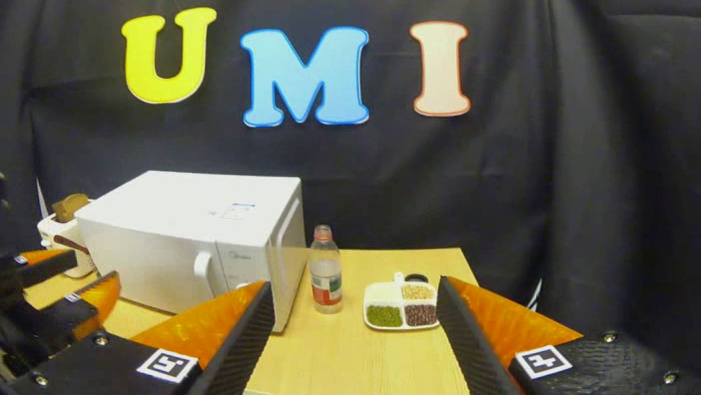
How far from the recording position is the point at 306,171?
88.1cm

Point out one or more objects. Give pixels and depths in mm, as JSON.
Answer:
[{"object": "bottle", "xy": [325, 270], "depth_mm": 568}]

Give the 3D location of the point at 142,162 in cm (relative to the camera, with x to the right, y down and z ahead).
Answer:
(-65.9, -10.0, 85.4)

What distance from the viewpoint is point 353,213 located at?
92.0 centimetres

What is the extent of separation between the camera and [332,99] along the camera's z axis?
820 mm

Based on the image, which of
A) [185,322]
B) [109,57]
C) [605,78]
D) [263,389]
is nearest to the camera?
[185,322]

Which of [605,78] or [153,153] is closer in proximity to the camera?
[605,78]

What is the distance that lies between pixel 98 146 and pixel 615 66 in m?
1.51

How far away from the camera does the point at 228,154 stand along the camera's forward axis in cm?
86.4

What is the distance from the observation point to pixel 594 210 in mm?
627

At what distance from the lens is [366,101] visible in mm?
821

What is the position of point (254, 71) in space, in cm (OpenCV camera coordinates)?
(-26.9, -38.4, 78.6)

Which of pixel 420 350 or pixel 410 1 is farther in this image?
pixel 410 1

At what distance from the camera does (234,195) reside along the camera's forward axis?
0.61 meters

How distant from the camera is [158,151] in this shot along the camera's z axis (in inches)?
33.39

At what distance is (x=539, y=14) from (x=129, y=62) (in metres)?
1.30

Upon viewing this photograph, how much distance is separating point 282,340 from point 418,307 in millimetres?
271

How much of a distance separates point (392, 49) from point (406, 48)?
1.56 inches
